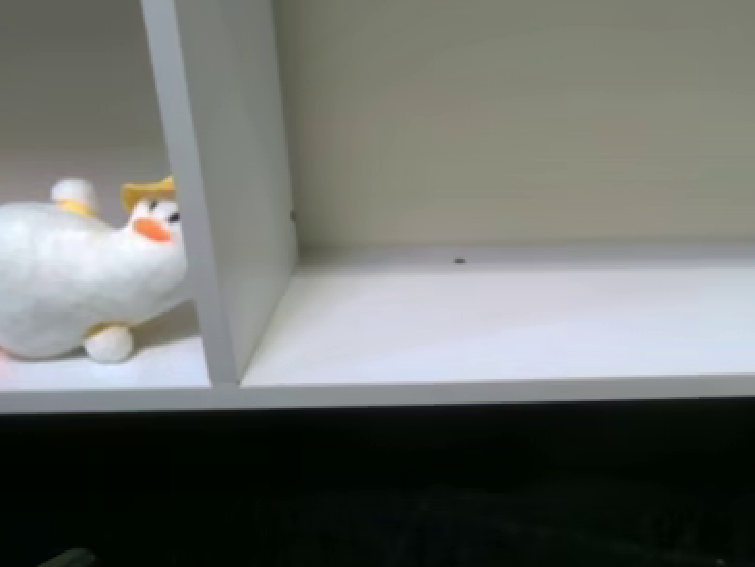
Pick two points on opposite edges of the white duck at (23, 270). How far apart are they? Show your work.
Real size: about 7.5 cm
Opposite edges: (23, 204), (25, 357)
Size in the image = sqrt((25 - 23)^2 + (357 - 204)^2) = 153 px
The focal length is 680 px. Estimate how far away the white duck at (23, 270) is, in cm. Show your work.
Distance from the camera = focal length * real size / size in the image = 680 * 7.5 / 153 = 33.3 cm
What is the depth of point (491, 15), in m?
0.41
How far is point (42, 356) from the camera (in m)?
0.34
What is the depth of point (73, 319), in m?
0.33
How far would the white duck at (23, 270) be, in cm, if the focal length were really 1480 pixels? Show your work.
Distance from the camera = focal length * real size / size in the image = 1480 * 7.5 / 153 = 72.5 cm
